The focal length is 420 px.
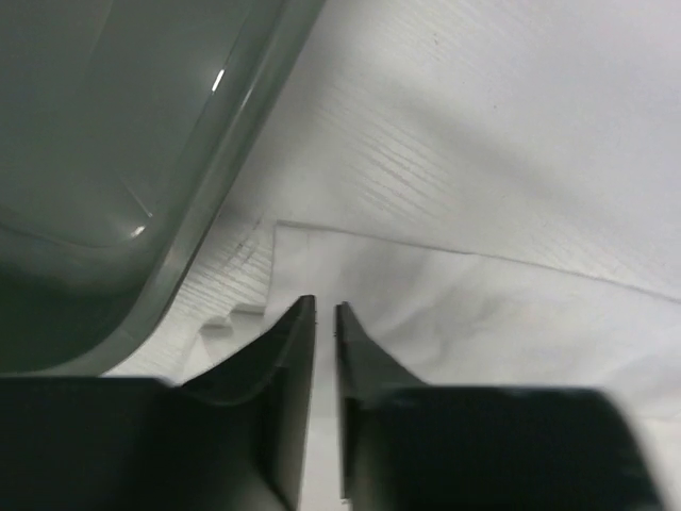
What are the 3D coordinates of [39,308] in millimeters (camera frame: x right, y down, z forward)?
(-117, 19, 162)

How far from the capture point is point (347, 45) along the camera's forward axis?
0.531ft

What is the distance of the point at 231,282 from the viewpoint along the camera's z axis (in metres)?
0.186

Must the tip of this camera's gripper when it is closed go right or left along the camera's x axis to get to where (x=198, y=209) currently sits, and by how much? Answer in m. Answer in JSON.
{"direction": "left", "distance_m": 0.035}

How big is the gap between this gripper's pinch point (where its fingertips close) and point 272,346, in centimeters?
5.3

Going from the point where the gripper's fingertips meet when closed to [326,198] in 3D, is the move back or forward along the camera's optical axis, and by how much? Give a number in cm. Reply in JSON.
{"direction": "forward", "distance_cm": 2.7}

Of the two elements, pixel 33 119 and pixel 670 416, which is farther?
pixel 670 416

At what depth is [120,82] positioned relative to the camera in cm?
16.2

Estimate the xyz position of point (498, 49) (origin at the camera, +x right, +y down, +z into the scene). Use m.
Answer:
(0.063, -0.083, 0.162)

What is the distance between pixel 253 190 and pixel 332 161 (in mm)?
35

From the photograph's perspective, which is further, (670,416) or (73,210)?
(670,416)

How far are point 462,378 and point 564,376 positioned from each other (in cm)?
4.9

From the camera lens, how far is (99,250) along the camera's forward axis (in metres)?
0.179

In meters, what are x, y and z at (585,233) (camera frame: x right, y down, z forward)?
(0.108, -0.012, 0.181)

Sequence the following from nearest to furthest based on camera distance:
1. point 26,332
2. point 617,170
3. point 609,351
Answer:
point 26,332 → point 617,170 → point 609,351

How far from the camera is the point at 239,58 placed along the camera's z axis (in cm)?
16.1

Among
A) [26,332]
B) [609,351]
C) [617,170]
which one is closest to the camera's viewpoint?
[26,332]

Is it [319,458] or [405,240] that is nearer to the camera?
[405,240]

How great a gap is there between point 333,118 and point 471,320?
0.108 m

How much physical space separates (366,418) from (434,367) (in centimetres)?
16.4

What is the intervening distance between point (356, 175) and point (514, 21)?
8.4 cm

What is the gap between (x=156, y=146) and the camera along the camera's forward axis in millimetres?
169

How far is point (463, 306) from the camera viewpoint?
18.9 cm

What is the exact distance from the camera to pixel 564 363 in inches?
7.75

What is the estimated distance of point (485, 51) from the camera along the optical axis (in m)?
0.163

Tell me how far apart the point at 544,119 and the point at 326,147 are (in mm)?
90

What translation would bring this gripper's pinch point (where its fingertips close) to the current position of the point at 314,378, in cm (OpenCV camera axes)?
(-0.6, 3.9, 4.8)
